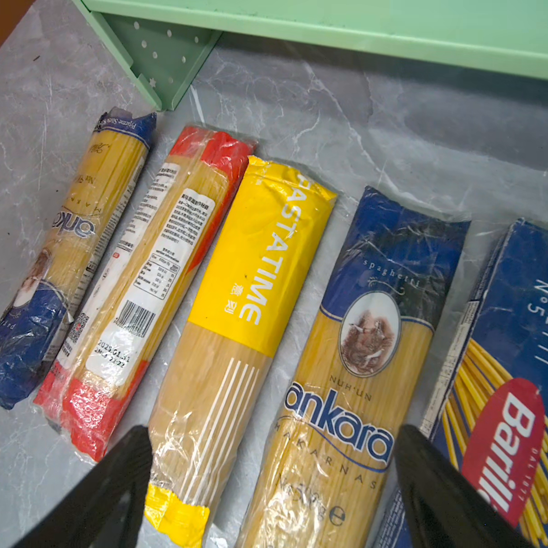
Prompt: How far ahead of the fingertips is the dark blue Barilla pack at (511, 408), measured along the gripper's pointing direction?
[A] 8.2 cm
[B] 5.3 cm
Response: [B] 5.3 cm

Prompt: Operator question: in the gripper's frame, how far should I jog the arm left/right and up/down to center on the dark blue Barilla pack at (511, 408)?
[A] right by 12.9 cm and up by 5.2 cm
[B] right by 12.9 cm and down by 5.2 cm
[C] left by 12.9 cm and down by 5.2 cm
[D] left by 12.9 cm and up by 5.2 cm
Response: [B] right by 12.9 cm and down by 5.2 cm

